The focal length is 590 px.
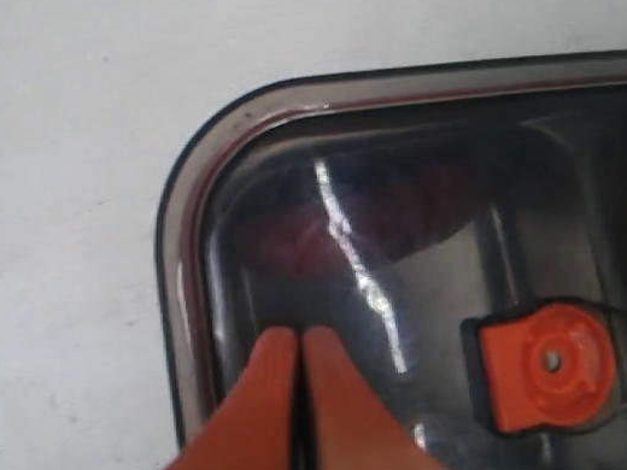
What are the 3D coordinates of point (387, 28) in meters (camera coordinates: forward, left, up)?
(0.229, -0.029, 0.080)

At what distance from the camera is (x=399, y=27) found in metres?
0.23

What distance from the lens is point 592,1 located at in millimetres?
237

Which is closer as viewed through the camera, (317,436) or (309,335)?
(317,436)

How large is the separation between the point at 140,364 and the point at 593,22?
0.22 meters

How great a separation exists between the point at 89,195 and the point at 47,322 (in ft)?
0.16

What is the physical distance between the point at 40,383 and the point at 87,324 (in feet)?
0.09

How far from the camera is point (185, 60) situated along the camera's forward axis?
0.22 meters

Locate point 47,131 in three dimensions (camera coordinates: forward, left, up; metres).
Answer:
(0.215, 0.098, 0.038)

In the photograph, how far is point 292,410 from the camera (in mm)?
91

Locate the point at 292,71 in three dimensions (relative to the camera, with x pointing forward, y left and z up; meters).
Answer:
(0.225, 0.008, 0.062)

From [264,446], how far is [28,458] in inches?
6.97

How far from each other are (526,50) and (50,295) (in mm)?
203

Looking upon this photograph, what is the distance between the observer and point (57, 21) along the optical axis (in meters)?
0.22

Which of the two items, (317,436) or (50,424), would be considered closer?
(317,436)

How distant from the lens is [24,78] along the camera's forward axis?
0.21 meters

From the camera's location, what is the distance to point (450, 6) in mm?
231

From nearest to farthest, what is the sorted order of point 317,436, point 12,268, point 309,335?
point 317,436
point 309,335
point 12,268

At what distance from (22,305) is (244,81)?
11.6 cm

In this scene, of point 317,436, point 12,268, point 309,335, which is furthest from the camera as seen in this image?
point 12,268

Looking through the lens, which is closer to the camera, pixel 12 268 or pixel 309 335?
pixel 309 335

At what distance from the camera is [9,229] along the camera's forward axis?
21.4 cm

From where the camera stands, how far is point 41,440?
215 millimetres
